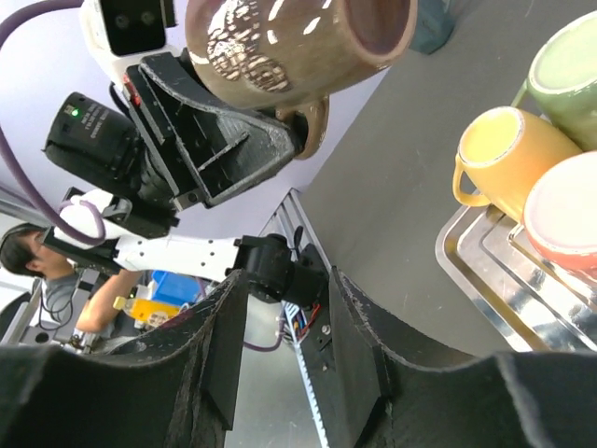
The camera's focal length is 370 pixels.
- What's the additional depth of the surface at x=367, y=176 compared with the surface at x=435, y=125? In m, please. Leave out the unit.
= 0.094
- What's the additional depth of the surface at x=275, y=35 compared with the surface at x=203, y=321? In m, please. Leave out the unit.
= 0.039
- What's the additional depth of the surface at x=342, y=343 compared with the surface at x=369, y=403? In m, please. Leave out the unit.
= 0.035
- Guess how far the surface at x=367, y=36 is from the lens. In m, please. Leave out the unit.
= 0.121
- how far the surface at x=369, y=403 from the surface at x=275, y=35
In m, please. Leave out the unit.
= 0.120
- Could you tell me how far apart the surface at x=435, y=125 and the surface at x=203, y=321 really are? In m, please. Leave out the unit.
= 0.508
